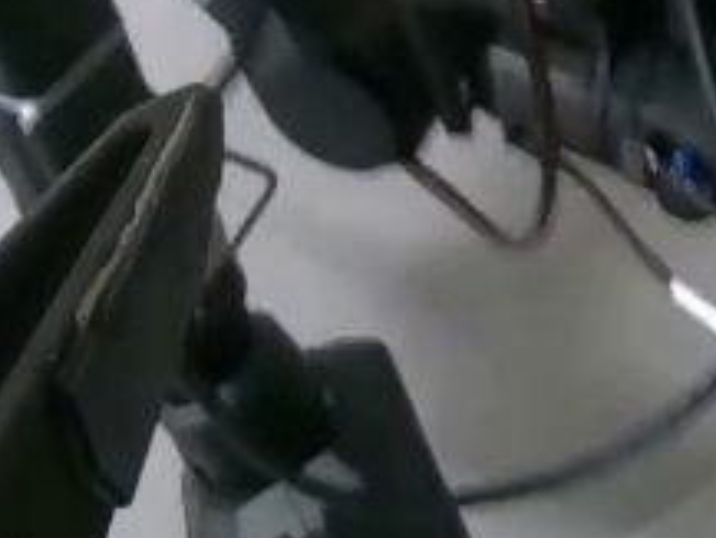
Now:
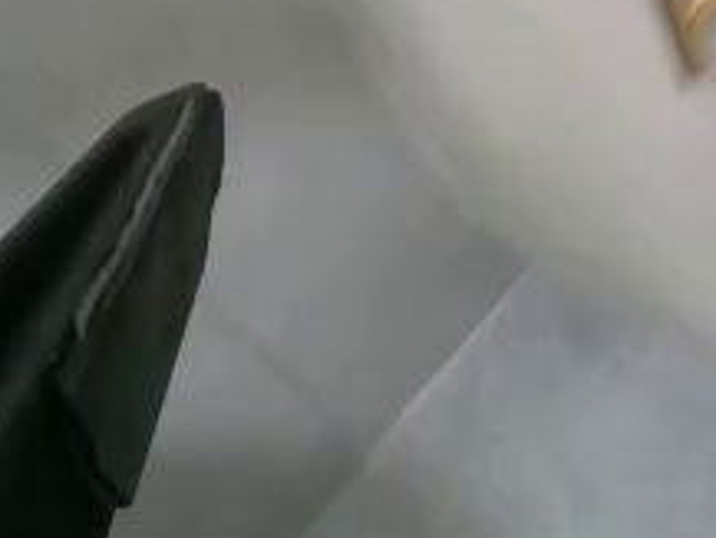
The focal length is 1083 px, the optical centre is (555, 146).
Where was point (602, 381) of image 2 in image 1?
out of view
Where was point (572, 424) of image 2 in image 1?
out of view
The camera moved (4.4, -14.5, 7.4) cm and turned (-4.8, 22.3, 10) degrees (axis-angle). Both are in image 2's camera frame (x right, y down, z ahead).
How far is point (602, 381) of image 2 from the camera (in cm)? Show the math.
Same point in image 1: out of view, so can't triangulate
Estimated depth ≈ 96.6 cm
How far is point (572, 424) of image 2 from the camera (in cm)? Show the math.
Same point in image 1: out of view, so can't triangulate
Estimated depth ≈ 95.4 cm
